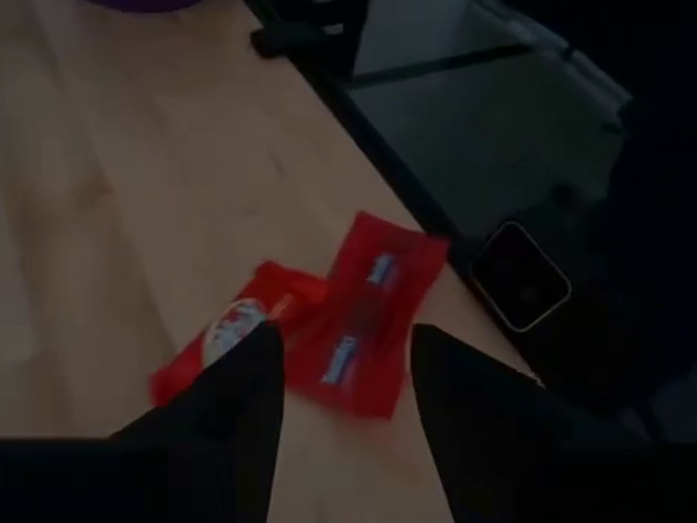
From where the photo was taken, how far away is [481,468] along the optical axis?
0.246ft

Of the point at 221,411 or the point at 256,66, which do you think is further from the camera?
the point at 256,66

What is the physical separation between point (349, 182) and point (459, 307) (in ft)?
0.319

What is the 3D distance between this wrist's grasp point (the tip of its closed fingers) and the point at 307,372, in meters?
0.103

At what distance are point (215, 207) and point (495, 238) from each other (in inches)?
5.71

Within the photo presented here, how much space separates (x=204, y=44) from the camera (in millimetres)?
334

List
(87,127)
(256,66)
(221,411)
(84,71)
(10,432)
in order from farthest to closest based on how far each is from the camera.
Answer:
(256,66) → (84,71) → (87,127) → (10,432) → (221,411)

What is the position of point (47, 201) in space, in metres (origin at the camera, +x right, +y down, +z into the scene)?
(-0.158, -0.032, 0.233)

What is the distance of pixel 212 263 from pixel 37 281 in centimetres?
8.2

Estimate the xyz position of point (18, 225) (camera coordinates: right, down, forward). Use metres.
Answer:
(-0.166, -0.018, 0.222)

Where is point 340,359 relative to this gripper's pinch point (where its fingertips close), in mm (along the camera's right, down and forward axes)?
(-5, 24, 101)

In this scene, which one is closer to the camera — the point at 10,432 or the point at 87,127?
the point at 10,432

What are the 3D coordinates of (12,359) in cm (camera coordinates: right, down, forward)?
(-14.2, 4.2, 18.7)

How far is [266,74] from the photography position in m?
0.327

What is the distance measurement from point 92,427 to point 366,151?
21.6cm

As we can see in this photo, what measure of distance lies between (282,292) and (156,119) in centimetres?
14.8

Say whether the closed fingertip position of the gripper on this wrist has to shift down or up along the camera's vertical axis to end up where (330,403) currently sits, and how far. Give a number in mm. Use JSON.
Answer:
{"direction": "down", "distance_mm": 42}

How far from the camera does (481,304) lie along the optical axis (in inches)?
9.79

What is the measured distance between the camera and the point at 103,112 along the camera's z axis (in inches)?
10.91

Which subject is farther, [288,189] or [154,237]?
[288,189]

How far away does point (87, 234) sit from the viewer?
0.227 meters

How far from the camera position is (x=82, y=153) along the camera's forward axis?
0.256 meters

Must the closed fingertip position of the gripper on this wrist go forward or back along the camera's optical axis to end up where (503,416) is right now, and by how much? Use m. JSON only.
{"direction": "back", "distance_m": 0.042}

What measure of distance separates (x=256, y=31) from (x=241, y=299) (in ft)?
0.747

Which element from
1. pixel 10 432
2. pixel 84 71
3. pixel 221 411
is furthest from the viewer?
pixel 84 71

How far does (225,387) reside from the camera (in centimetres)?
7.1

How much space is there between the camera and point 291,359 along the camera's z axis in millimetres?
209
